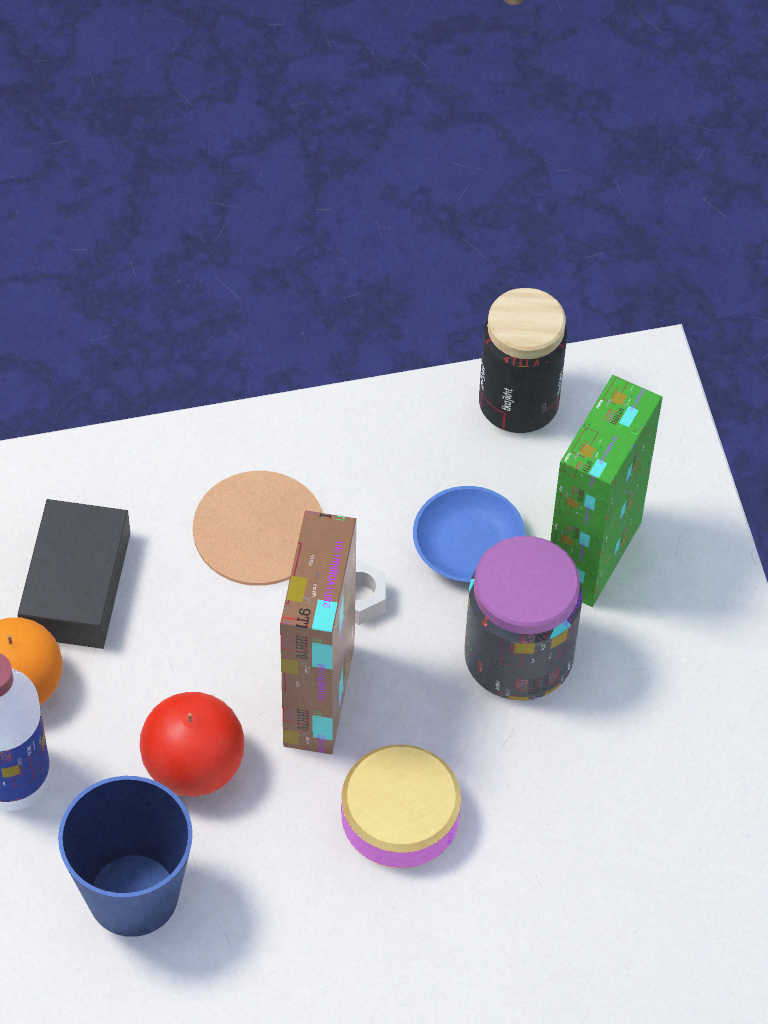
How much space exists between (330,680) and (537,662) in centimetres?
16.3

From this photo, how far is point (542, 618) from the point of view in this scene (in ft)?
6.870

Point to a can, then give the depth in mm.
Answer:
(400,806), 2099 mm

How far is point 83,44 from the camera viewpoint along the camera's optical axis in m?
3.601

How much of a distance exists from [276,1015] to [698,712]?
0.388 metres

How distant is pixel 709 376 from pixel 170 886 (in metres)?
1.493

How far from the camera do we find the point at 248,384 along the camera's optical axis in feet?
10.959

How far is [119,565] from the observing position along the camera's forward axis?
222.3 cm

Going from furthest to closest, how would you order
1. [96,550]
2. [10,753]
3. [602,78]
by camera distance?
[602,78], [96,550], [10,753]

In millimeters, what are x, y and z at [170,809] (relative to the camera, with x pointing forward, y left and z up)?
(2045, 147, -205)

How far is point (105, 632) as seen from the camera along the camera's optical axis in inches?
86.60

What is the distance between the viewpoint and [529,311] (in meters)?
2.230

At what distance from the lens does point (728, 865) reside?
83.36 inches

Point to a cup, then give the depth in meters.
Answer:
[127,852], 2.106 meters

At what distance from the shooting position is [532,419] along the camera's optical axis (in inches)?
90.12

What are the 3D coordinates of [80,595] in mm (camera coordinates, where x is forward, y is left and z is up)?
(2187, 224, -62)

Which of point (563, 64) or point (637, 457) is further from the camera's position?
point (563, 64)

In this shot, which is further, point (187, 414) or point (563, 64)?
point (563, 64)

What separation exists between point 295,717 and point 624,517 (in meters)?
0.288
